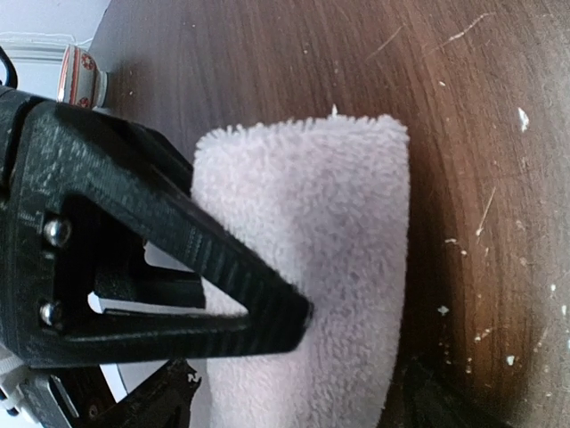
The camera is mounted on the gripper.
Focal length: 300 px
What depth does the camera see the spot at pixel x=229, y=247 at?
[A] 6.0 centimetres
[B] 3.8 centimetres
[C] 2.4 centimetres
[D] 9.6 centimetres
A

Compute the norm of the vector from the spot at pixel x=225, y=363 to the spot at pixel x=126, y=243.
[A] 10.2 centimetres
[B] 5.5 centimetres
B

Camera-to-spot at pixel x=483, y=197 range?
[A] 7.4 centimetres
[B] 14.5 centimetres
A

How far does the spot at pixel x=143, y=103 lie from the point of view of this shot?
[A] 21.6 centimetres
[B] 10.6 centimetres
[C] 2.5 centimetres
[D] 5.2 centimetres
A

Need the camera-distance difference: the spot at pixel x=126, y=243 minus the spot at pixel x=244, y=395.
[A] 1.0 centimetres
[B] 2.2 centimetres
B

depth from camera for the spot at pixel x=475, y=290
[A] 12.5 centimetres
[B] 20.2 centimetres
[C] 7.8 centimetres
C

From where this photo was taken, how far away is the spot at pixel x=225, y=363?
[A] 7.6 centimetres
[B] 23.3 centimetres
[C] 41.0 centimetres
[D] 13.3 centimetres
A

How long would a straight line from the spot at pixel x=483, y=197 to the spot at pixel x=143, y=103 be?
[A] 72.3 centimetres
[B] 14.3 centimetres
[C] 42.2 centimetres
[D] 24.6 centimetres
D

